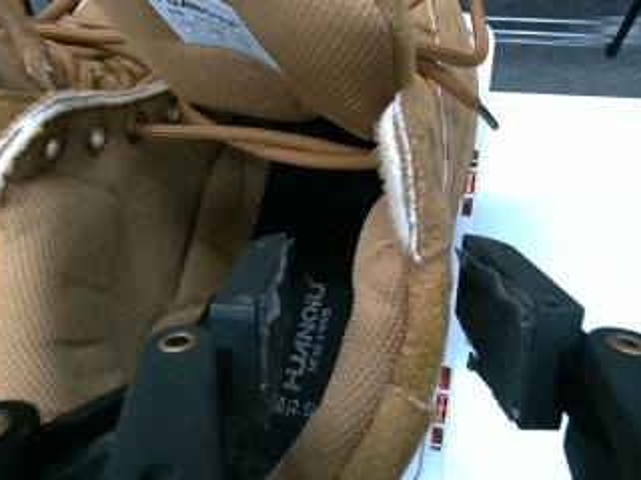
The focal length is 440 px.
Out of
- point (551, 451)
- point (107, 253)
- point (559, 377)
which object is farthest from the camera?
point (551, 451)

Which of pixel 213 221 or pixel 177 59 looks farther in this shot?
pixel 213 221

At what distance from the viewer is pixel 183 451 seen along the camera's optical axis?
0.049 m

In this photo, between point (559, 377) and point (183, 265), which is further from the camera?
point (183, 265)

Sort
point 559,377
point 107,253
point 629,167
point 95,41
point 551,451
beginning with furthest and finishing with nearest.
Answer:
point 629,167 > point 551,451 > point 95,41 > point 107,253 > point 559,377

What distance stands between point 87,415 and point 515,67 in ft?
4.310

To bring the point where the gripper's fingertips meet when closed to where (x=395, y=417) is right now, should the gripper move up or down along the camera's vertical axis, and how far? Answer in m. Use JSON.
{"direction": "down", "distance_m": 0.022}

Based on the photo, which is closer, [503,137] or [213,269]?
[213,269]

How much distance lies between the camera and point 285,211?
7.46 inches

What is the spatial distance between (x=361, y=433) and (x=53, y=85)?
12.0cm

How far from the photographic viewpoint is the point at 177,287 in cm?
14.8

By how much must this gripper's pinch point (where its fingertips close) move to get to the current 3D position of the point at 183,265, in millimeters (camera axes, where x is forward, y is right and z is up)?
(41, -60, -2)

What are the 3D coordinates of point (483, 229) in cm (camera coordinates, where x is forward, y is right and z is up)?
(37.8, 14.4, 1.0)

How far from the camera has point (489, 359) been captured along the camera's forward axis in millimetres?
82

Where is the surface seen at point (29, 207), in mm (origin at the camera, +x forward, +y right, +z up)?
(89, -59, 7)

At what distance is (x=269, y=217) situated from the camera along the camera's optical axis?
0.190 meters

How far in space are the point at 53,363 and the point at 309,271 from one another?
101 millimetres

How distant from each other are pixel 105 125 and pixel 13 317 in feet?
0.162

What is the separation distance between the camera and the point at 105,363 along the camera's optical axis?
95 mm

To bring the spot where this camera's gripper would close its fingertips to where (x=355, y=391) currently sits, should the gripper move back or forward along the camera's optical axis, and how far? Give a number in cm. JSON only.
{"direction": "back", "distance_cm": 4.0}

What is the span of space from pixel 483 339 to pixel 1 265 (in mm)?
97

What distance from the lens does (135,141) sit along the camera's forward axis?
0.401ft

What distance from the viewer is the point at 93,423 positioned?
6.3 cm

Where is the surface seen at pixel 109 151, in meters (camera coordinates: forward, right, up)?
(0.113, -0.054, 0.023)

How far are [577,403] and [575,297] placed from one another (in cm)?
33.0

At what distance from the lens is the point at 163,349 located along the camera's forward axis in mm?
66

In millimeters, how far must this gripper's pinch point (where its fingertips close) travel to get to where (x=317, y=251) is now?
69
